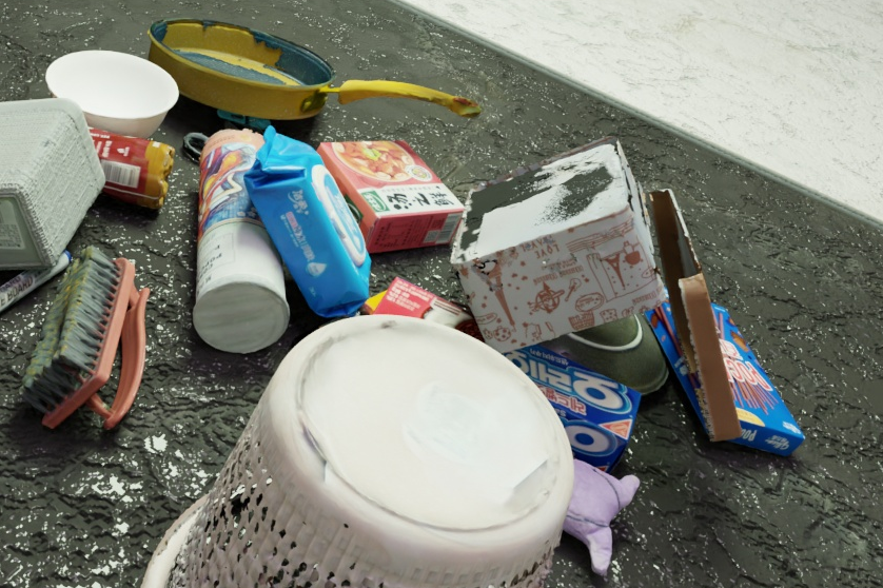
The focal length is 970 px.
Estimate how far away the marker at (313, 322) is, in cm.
77.8
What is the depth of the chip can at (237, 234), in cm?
79.0
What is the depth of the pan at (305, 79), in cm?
97.4
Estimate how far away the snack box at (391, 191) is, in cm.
89.6
